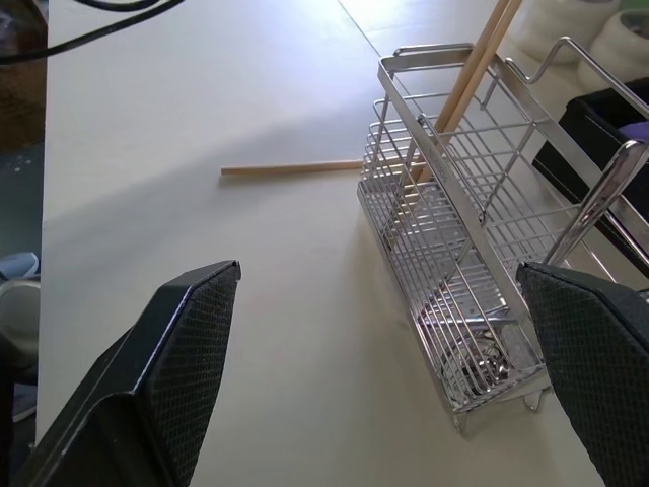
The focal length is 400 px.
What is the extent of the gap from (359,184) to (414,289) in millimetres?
109

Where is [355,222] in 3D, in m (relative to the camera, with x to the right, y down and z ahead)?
(0.031, -0.019, 0.360)

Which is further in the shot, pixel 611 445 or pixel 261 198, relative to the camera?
pixel 261 198

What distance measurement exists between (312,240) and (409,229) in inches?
3.20

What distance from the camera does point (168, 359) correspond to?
0.06m

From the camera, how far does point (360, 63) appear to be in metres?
0.51

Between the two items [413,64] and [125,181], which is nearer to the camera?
[413,64]

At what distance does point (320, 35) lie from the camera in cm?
54.3

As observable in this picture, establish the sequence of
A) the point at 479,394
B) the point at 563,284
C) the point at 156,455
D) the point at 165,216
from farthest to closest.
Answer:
the point at 165,216 → the point at 479,394 → the point at 563,284 → the point at 156,455

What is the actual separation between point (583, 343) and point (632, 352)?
1.1 centimetres

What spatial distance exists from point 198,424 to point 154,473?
0.01m

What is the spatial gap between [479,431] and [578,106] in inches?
12.36

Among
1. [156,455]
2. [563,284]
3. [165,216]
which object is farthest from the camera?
[165,216]

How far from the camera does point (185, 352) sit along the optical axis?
68 mm

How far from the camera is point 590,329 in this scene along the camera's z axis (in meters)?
0.07

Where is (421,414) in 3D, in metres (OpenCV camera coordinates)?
(0.067, 0.114, 0.267)

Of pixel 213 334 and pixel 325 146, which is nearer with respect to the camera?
pixel 213 334

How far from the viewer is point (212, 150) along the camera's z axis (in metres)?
0.40

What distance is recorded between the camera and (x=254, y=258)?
0.33 metres

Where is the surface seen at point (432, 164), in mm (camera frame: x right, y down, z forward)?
(61, -43, 220)

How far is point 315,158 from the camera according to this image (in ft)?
1.32

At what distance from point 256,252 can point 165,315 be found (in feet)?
0.87

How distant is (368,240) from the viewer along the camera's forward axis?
35.0 centimetres
